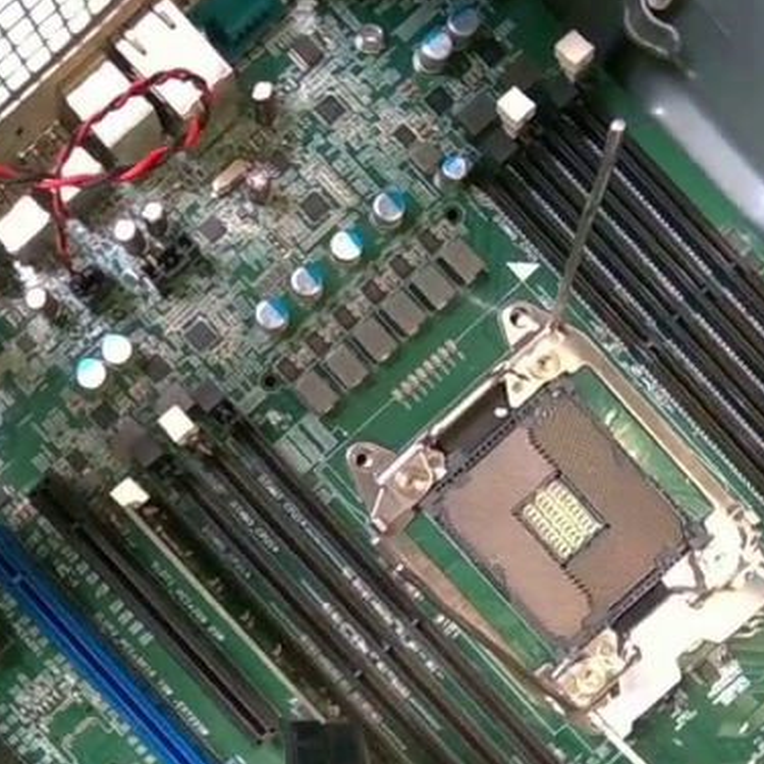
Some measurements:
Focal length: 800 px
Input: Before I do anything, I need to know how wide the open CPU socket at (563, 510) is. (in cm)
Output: 8.7
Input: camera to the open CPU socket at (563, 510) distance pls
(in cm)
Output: 21.5
